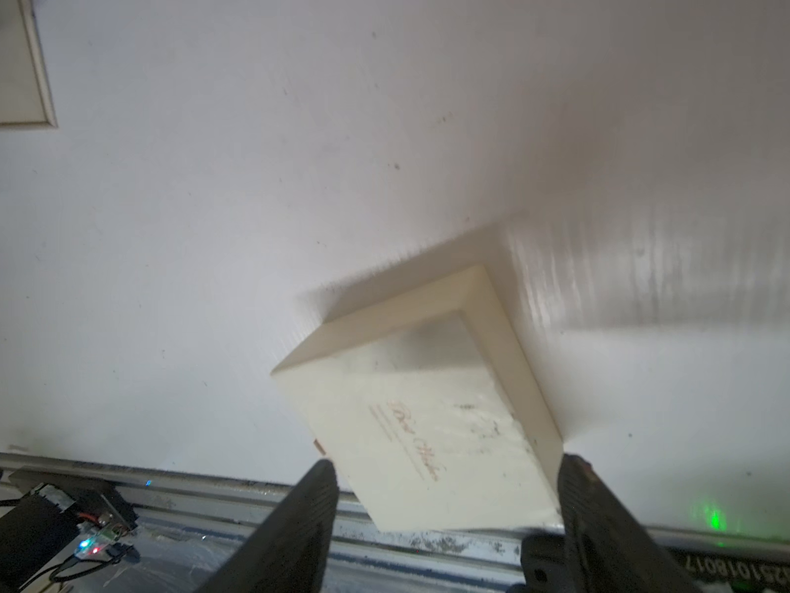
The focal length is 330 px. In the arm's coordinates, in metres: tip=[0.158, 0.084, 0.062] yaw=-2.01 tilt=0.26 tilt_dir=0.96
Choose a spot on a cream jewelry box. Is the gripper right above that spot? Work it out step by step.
Cream jewelry box: pixel (411, 391)
Where the gripper would land: (457, 415)
Offset right in the image ≈ -0.016 m
Offset up in the image ≈ 0.007 m
Image right, in the arm's axes = (cos(yaw), sin(yaw)) = (cos(-2.01), sin(-2.01)) = (-0.425, -0.905)
Image up, in the arm's axes = (-sin(yaw), cos(yaw)) = (0.905, -0.425)
Move = offset right × image right + offset up × image up = -0.016 × (-0.425, -0.905) + 0.007 × (0.905, -0.425) = (0.013, 0.012) m
Target = tip + move = (0.158, 0.084) + (0.013, 0.012) = (0.171, 0.096) m
Length of the move = √(0.013² + 0.012²) = 0.018 m
Lined up (within 0.02 m)? 0.018 < 0.02, so yes
